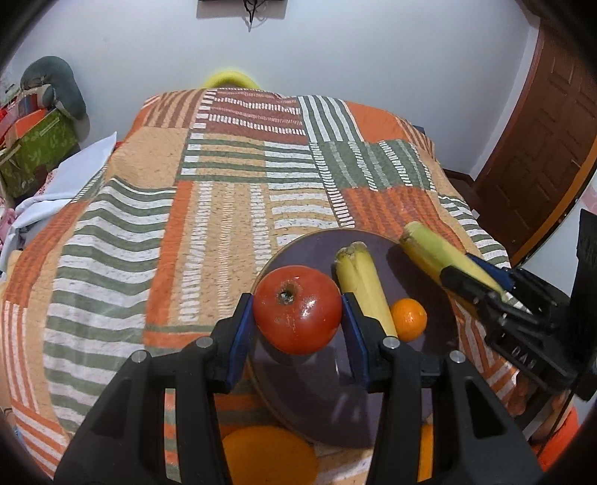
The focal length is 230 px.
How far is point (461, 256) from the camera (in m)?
0.151
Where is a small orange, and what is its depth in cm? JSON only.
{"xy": [409, 315], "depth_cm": 16.1}
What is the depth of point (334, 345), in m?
0.164
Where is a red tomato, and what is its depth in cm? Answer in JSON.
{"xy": [297, 302], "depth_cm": 9.9}
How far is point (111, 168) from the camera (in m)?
0.218
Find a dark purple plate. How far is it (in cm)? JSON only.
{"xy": [312, 393], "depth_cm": 13.4}
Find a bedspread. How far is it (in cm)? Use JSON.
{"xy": [216, 177], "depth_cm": 27.7}
